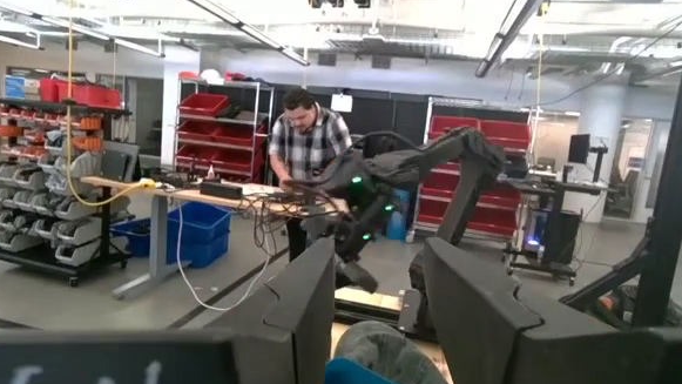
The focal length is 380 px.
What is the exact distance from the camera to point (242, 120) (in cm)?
480.3

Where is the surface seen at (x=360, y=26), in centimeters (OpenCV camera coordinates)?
(24.0, -197.7, 452.3)

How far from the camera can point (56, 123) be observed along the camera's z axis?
253.0 centimetres

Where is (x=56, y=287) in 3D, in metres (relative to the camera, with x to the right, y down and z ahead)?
(-2.003, 0.671, 2.685)

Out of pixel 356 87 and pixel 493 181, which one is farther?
pixel 356 87

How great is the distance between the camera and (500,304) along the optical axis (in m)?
0.065

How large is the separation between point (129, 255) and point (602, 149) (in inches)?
169.01

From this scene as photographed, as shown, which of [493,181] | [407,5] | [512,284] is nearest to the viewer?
[512,284]

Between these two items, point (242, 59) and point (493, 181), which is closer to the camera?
point (493, 181)

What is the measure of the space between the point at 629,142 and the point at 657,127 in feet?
1.160

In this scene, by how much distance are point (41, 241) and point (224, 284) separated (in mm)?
1423

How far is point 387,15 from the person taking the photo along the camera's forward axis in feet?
13.352

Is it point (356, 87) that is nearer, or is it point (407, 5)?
point (407, 5)

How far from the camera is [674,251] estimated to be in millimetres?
610

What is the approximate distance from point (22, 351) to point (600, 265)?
16.076 ft

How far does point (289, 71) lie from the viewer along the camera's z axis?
534.5 cm

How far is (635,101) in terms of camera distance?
4.461 metres

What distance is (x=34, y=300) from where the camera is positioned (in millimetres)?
2481

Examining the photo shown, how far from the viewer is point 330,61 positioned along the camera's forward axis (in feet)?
17.199

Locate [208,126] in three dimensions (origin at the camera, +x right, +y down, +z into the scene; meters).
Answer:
(-1.710, -0.848, 4.922)

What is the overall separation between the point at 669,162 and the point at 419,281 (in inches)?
18.49

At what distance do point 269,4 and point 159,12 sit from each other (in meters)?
1.596

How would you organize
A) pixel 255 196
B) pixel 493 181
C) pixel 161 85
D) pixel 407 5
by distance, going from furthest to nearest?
pixel 161 85 > pixel 407 5 > pixel 255 196 > pixel 493 181
